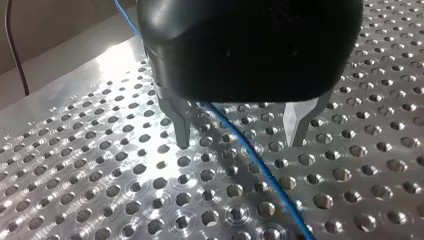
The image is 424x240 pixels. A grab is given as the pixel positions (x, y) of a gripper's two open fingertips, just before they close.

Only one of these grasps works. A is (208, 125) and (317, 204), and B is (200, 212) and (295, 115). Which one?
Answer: A

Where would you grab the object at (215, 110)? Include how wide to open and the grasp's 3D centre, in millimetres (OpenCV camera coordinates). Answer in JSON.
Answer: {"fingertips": [[224, 113], [256, 183]], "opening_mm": 63, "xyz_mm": [14, 9, 180]}

